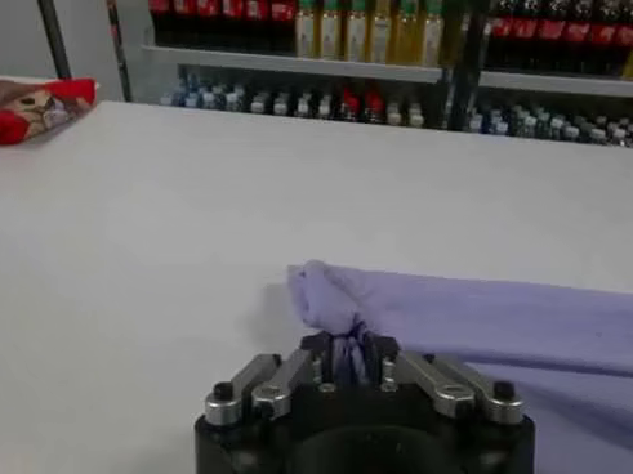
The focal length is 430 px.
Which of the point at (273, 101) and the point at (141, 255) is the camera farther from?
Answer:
the point at (273, 101)
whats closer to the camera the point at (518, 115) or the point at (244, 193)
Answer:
the point at (244, 193)
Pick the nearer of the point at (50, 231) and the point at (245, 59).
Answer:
the point at (50, 231)
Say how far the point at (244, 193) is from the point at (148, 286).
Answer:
~13.1 cm
